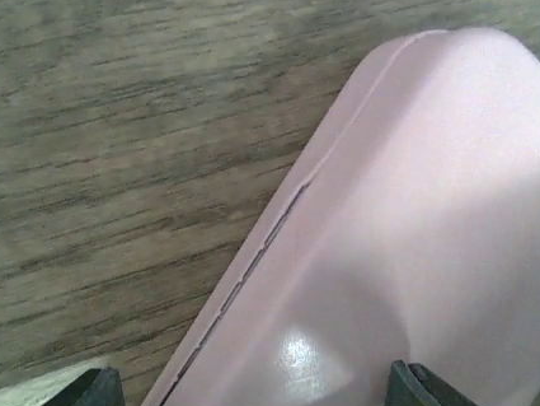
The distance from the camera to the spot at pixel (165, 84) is four inches.
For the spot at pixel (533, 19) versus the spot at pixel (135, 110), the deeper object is the spot at pixel (533, 19).
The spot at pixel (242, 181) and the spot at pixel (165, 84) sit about one inch from each other.
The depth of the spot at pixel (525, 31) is five inches.
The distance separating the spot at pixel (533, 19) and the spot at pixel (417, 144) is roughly three inches.
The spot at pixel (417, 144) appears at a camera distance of three inches.
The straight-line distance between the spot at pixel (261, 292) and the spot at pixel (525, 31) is four inches.
